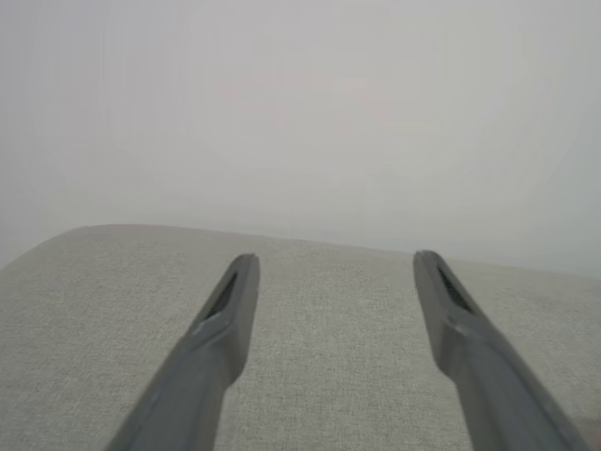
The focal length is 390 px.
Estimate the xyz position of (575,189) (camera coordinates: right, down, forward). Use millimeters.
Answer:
(454, -59, 595)

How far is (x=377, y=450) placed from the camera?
0.238 metres

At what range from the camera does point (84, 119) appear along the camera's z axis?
0.593 metres

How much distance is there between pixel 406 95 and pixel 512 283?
0.295m

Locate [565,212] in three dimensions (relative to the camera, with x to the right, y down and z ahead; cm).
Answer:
(44.9, -2.1, 61.5)

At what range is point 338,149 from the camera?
1.926 ft

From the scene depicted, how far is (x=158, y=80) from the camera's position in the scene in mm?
558

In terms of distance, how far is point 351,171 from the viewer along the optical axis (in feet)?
1.975

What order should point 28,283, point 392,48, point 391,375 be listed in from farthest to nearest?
point 392,48 > point 28,283 > point 391,375

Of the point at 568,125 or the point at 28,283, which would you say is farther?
the point at 568,125

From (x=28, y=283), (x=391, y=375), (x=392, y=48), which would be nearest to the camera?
(x=391, y=375)

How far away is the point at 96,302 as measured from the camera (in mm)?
355

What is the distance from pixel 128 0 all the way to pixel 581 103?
656mm

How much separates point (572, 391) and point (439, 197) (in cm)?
37.6

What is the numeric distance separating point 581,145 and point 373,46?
366mm

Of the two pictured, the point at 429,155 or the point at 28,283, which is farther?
the point at 429,155

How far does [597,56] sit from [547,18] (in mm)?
99

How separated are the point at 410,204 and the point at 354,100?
0.632 ft

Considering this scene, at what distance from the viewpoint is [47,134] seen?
607 mm

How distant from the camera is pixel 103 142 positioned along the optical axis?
23.87 inches

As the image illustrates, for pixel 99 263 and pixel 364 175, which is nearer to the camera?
pixel 99 263

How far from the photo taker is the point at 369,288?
0.388 m

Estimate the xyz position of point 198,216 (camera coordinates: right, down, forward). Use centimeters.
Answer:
(-16.3, -1.6, 64.9)
